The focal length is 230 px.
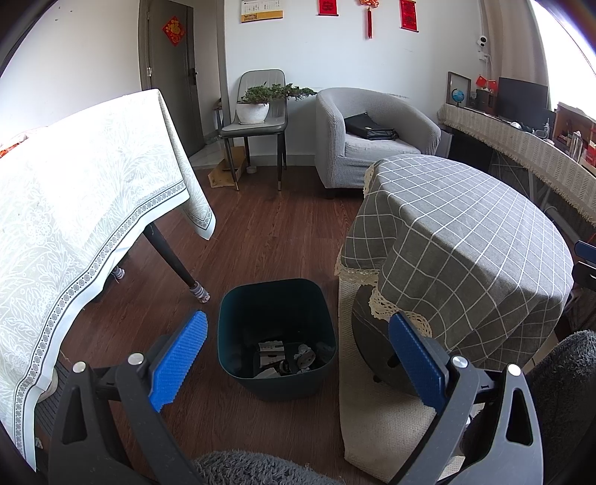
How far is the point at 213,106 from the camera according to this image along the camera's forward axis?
228.9cm

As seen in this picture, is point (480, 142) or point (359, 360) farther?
point (480, 142)

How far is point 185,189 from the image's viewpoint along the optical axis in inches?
19.04

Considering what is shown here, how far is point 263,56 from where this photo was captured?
4.105 ft

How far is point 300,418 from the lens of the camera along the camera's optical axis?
48.9 centimetres

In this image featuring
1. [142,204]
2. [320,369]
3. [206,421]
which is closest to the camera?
[320,369]

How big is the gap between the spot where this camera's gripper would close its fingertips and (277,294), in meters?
0.412

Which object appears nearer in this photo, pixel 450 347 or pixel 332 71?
pixel 450 347

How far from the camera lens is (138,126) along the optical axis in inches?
12.78

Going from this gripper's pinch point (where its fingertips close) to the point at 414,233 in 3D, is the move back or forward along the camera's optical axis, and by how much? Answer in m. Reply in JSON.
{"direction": "forward", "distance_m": 0.131}

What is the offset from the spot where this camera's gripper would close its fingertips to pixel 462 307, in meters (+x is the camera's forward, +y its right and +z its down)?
(0.088, 0.203, 0.039)

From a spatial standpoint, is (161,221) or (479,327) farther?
(161,221)

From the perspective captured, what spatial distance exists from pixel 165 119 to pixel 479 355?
2.439ft

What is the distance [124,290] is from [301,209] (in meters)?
1.027

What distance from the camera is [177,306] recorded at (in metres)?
0.779

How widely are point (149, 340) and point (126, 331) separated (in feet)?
0.438

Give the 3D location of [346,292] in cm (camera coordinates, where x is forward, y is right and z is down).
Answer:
(79.1, 18.0, 16.0)

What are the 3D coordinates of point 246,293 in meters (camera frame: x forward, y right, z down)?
(0.509, -0.114, 0.105)

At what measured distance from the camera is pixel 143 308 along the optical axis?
2.487 feet

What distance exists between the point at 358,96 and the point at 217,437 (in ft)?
6.349

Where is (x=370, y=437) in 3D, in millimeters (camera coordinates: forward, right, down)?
(420, 195, 498)

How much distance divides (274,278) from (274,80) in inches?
54.17

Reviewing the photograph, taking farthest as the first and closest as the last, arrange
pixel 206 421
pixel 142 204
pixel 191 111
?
pixel 191 111 → pixel 206 421 → pixel 142 204

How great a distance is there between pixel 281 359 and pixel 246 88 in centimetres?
168.8

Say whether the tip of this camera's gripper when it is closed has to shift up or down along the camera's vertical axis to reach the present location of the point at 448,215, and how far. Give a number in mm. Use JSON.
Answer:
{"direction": "up", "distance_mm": 81}

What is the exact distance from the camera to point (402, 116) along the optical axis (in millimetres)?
1204

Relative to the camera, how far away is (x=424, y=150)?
1093 millimetres
